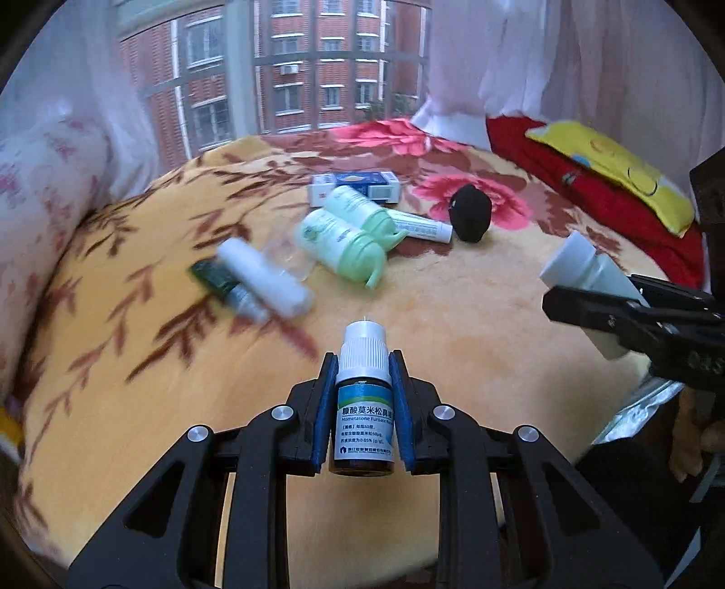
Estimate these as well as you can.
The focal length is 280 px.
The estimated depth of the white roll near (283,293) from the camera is 211 mm.
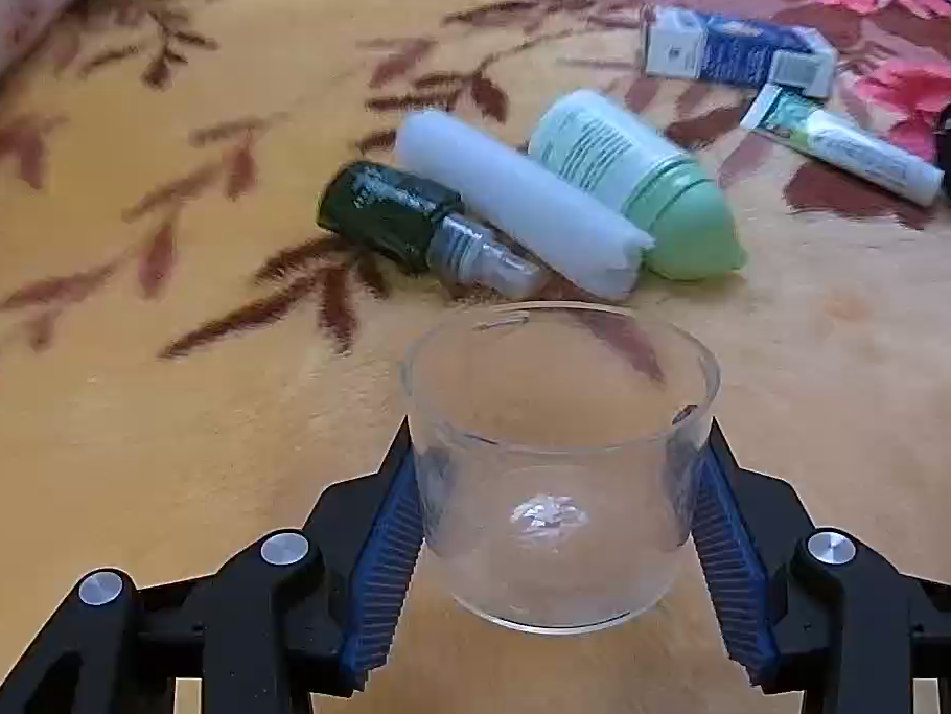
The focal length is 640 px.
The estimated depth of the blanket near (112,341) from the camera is 187 mm.
